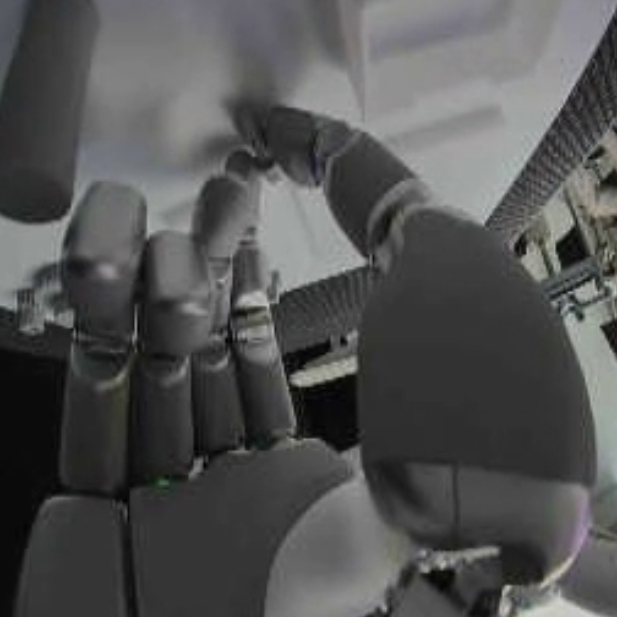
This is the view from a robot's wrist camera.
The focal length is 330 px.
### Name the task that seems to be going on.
Pinching or gripping something with the fingertips.

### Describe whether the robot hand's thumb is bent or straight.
The thumb is bent inward towards the fingers.

### If I'm looking through this camera, how far away is the surface at (94, 143)?
around 9.5 centimetres

### From where this photo was taken, how far away is the spot near (37, 99)?
around 3.7 centimetres

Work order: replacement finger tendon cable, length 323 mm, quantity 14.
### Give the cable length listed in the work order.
The listed cable length is 323 mm.

### What's the camera depth reading for the surface at (285, 211)?
around 17.3 centimetres

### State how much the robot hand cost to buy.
The photo can't show what the robot hand cost, so I can't tell.

